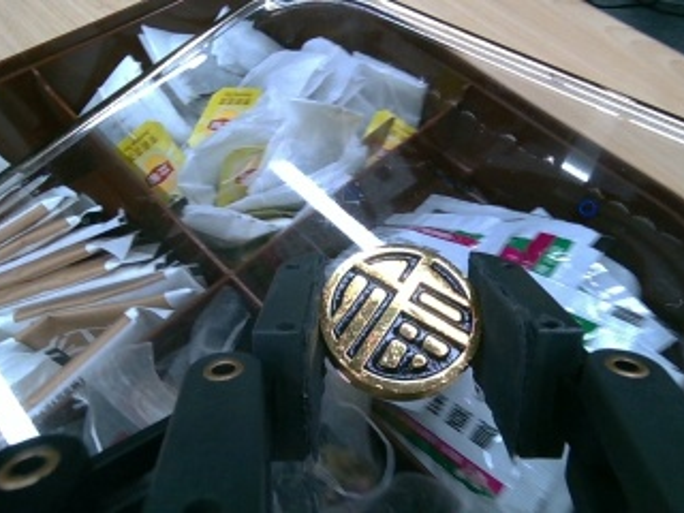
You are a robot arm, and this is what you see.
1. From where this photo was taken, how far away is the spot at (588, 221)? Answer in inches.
About 7.4 in.
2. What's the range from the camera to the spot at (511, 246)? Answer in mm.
Looks like 159 mm.
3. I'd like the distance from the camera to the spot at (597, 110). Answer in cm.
Depth: 27.1 cm.
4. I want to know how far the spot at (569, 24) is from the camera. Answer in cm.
About 31.3 cm from the camera.
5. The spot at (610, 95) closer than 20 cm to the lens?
no
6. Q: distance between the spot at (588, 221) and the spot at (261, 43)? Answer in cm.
They're about 17.3 cm apart.
